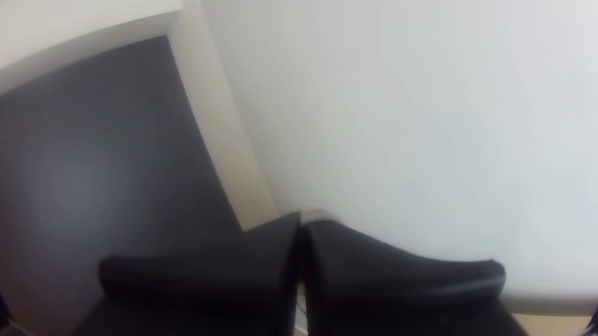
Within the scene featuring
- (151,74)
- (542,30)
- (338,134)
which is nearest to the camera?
(542,30)

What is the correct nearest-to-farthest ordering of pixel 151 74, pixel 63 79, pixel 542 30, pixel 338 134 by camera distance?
1. pixel 542 30
2. pixel 338 134
3. pixel 63 79
4. pixel 151 74

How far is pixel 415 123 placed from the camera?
65.1 cm

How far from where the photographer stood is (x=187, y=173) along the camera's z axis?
168.9cm

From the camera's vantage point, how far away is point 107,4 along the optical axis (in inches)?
41.18

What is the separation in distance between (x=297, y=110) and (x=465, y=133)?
0.549 m

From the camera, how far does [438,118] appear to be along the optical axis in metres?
0.598

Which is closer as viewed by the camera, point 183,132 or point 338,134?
point 338,134

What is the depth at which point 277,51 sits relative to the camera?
2.941 feet

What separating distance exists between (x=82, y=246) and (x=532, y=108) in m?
1.963

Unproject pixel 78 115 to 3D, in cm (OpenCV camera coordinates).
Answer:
(-123.4, -26.0, 125.8)

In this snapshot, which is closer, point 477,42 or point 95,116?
point 477,42

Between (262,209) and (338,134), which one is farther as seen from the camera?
(262,209)

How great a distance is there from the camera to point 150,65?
151.4 cm

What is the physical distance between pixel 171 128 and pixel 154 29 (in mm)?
606

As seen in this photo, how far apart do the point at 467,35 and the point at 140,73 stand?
166.3 centimetres

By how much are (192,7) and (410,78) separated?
113.4 cm

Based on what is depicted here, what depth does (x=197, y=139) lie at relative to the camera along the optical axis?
67.93 inches

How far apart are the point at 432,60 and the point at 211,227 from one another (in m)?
1.617

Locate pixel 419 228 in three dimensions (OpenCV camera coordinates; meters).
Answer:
(0.338, 0.176, 0.766)

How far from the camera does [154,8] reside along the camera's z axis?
120.4 cm

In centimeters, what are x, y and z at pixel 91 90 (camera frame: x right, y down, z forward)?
(-118.2, -41.1, 130.1)

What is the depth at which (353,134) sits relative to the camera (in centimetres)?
81.0
